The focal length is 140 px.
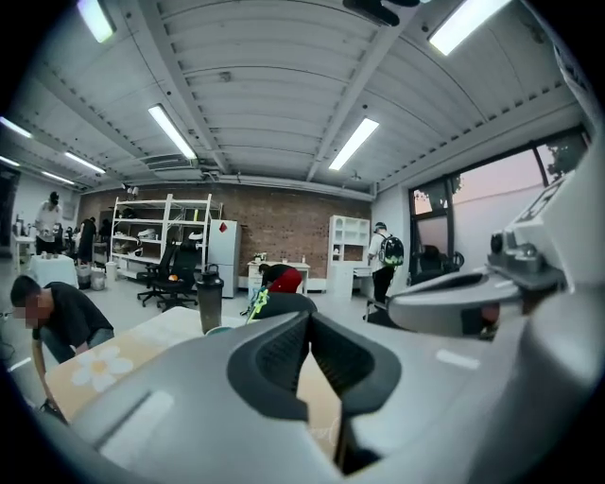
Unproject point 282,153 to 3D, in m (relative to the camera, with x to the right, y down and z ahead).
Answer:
(-0.463, -1.657, 2.413)

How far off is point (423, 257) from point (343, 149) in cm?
193.6

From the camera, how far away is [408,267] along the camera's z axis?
104.90 inches

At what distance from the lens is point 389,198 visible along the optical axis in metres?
3.02

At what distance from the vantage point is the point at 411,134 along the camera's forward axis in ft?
5.09

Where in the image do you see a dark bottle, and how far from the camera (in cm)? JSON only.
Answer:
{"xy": [210, 301], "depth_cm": 37.4}

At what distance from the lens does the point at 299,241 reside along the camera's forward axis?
10.803 ft

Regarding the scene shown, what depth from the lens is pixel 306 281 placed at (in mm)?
2877

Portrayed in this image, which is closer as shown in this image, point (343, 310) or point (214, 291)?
point (214, 291)

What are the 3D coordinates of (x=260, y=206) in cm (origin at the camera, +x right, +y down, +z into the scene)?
(-106.1, -80.2, 312.7)

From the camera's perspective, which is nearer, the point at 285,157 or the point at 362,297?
the point at 285,157

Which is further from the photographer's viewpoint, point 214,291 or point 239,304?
point 239,304

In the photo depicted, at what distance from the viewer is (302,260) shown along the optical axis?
3.29 meters

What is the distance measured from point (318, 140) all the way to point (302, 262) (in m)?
2.50

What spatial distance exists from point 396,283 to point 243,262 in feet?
11.12

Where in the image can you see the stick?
[257,301]

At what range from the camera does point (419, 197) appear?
98.53 inches

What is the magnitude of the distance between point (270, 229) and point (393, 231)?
2769 mm

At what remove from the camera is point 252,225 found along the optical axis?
10.116 feet
